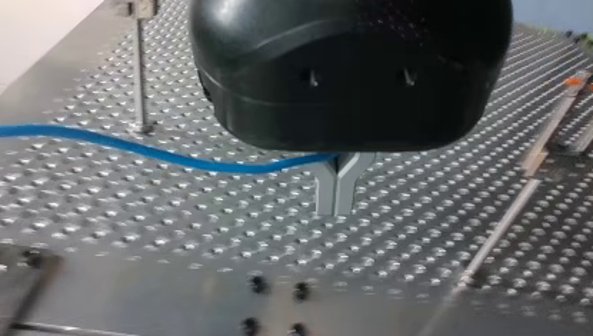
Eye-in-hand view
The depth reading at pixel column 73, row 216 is 305 mm.
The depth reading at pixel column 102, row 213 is 311 mm.
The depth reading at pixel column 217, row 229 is 320 mm.
